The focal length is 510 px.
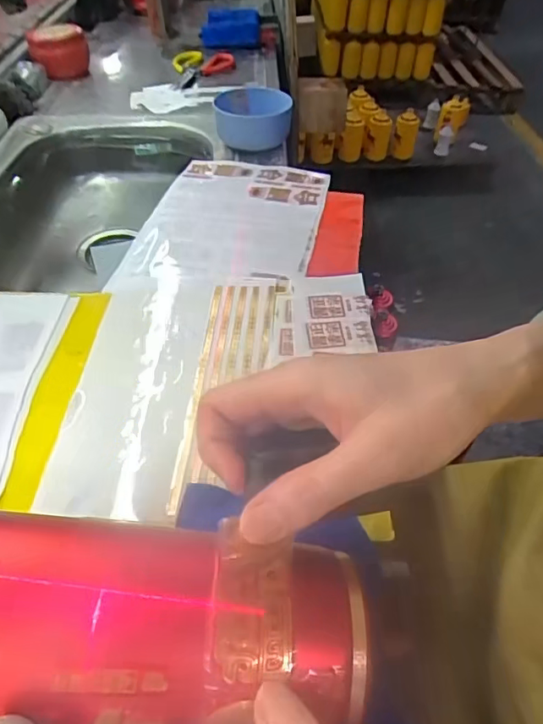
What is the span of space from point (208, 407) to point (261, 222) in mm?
401

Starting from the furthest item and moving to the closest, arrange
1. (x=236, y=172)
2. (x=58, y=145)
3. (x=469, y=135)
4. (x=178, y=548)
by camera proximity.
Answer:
(x=469, y=135) → (x=58, y=145) → (x=236, y=172) → (x=178, y=548)

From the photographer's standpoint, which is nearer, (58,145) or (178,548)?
(178,548)

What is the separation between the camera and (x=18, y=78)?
2.746ft

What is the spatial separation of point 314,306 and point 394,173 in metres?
2.000

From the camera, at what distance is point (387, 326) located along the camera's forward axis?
1145 millimetres

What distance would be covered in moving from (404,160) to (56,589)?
2431 millimetres

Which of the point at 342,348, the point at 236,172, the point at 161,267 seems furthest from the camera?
the point at 236,172

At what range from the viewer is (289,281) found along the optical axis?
501mm

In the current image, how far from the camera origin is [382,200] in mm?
2176

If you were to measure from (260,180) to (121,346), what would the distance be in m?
0.330

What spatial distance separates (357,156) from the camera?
2.284 m

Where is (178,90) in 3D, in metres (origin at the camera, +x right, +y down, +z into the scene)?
(-0.168, -0.494, 0.923)

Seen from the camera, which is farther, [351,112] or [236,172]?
[351,112]

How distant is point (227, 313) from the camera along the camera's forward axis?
474 mm

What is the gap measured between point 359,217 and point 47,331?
36.6 cm

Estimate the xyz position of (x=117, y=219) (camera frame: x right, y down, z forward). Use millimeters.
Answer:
(-222, -206, 735)

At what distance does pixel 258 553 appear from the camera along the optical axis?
198 mm

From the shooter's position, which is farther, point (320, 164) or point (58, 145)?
point (320, 164)

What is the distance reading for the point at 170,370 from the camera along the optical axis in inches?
16.57

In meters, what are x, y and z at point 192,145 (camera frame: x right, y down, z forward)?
(-0.124, -0.340, 0.797)

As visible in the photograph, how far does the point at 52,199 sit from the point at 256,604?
72.7 cm

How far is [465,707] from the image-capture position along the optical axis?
0.347 metres
